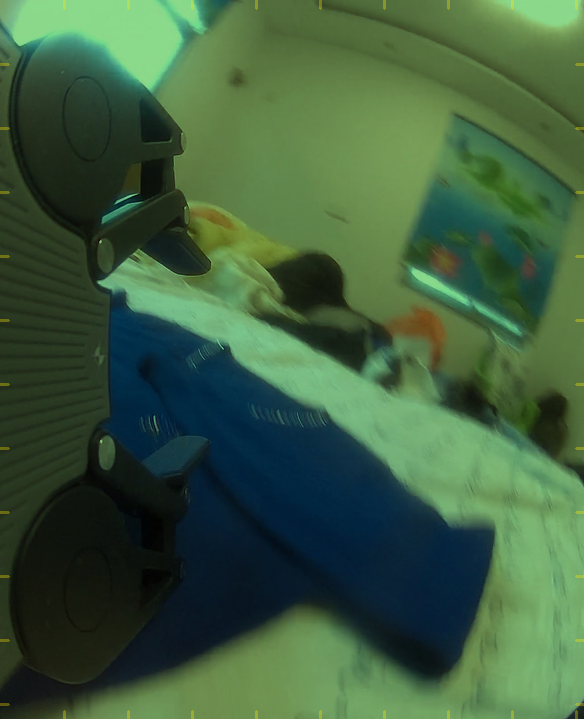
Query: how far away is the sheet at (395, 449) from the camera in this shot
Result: About 0.36 metres
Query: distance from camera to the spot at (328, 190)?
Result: About 2.15 metres
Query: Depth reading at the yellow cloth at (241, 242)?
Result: About 1.08 metres
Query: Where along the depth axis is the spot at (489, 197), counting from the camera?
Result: About 1.93 metres
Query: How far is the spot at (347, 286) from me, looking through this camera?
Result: About 2.21 metres
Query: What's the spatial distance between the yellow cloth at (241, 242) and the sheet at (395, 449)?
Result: About 0.91 metres
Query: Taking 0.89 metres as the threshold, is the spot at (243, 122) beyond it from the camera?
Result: Yes
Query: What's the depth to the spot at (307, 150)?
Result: About 2.12 metres
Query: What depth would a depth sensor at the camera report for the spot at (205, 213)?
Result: About 1.06 metres
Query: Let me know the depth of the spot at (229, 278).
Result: About 0.91 metres
